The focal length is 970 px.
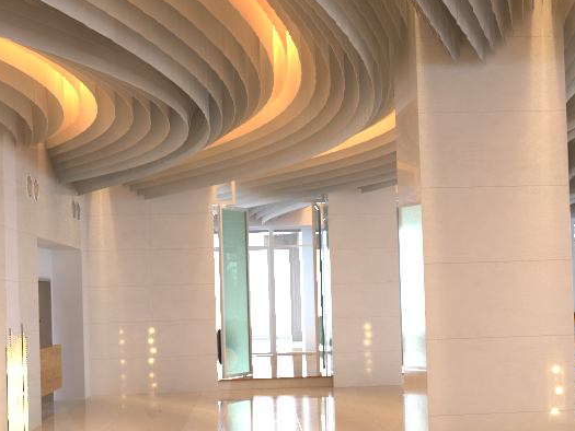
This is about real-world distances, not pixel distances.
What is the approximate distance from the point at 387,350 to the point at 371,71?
9633 mm

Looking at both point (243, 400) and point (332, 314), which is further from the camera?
point (332, 314)

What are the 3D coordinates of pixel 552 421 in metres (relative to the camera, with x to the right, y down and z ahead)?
(2.19, 1.70, 7.86)

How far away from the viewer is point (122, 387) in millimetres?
17477

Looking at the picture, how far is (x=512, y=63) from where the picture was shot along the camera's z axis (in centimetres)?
811

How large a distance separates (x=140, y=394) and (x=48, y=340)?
1921 mm

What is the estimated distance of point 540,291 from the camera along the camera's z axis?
26.1ft

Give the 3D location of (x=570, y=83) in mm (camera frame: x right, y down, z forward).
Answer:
(2757, -1285, 9468)

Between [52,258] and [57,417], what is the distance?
12.1ft

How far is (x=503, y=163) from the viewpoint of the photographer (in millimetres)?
8034

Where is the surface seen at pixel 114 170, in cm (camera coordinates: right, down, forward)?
(-245, -64, 1396)

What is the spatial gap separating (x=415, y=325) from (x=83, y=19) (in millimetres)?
3774

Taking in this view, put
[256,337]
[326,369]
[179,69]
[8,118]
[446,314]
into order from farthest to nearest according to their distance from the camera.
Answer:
1. [256,337]
2. [326,369]
3. [8,118]
4. [179,69]
5. [446,314]

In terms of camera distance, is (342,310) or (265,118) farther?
(342,310)

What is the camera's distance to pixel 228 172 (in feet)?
49.9

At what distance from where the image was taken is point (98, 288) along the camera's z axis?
17608 millimetres

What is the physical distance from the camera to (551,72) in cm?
811

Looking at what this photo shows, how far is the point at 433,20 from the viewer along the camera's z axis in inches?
270

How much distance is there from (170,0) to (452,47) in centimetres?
228

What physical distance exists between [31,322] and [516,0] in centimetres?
790

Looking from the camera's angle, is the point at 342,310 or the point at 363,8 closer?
the point at 363,8

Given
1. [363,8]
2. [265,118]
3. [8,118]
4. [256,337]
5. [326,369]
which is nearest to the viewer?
[363,8]

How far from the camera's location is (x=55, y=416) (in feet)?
47.0
